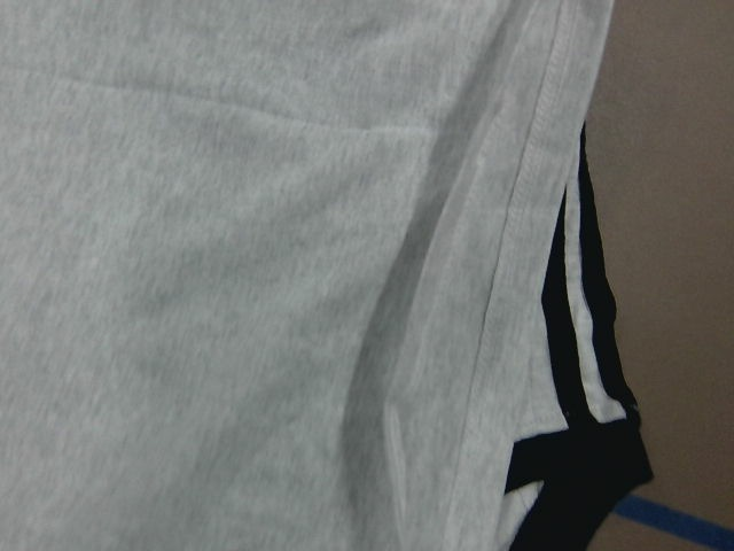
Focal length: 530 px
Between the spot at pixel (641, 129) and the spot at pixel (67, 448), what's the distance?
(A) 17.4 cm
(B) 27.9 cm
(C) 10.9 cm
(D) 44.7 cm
B
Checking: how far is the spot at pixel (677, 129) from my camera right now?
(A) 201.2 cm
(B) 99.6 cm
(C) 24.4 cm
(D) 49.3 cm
C
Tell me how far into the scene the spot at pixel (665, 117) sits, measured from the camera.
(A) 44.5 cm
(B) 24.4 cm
B
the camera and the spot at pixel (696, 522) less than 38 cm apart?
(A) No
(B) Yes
B
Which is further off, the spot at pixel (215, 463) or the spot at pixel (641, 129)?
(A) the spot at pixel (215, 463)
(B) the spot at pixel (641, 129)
B
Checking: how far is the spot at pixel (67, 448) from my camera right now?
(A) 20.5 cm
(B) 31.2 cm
A
